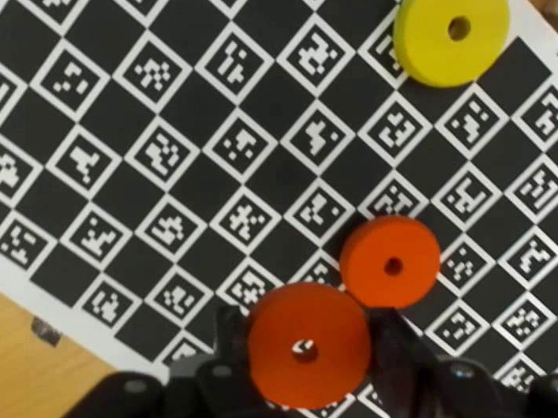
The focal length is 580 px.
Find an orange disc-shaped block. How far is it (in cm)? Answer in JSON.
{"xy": [307, 338], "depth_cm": 16.2}
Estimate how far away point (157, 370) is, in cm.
23.9
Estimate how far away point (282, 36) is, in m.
0.196
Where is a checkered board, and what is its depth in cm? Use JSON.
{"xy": [174, 124], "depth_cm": 20.4}
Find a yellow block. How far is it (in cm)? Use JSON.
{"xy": [451, 27], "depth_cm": 19.6}
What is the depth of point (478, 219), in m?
0.223
